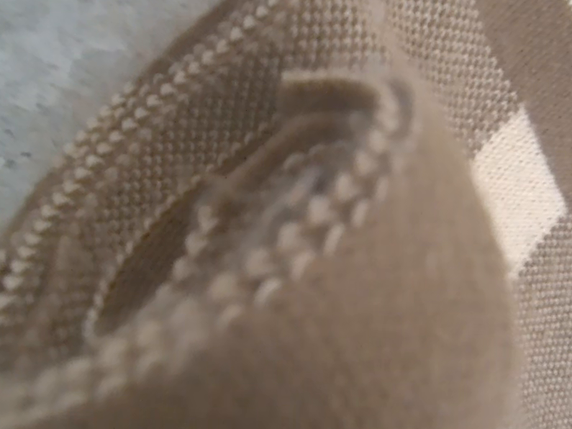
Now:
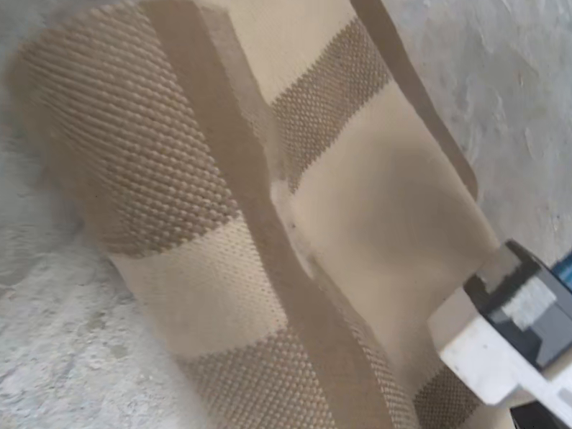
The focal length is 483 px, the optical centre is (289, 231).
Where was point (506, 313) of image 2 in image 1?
moved
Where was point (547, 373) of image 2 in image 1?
moved
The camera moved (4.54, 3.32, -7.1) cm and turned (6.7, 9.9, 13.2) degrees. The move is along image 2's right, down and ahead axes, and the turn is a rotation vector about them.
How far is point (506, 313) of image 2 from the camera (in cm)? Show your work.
Match in image 1: it moved, so can't triangulate
Estimated depth ≈ 15.8 cm
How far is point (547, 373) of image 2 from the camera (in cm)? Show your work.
Match in image 1: it moved, so can't triangulate
Estimated depth ≈ 15.6 cm
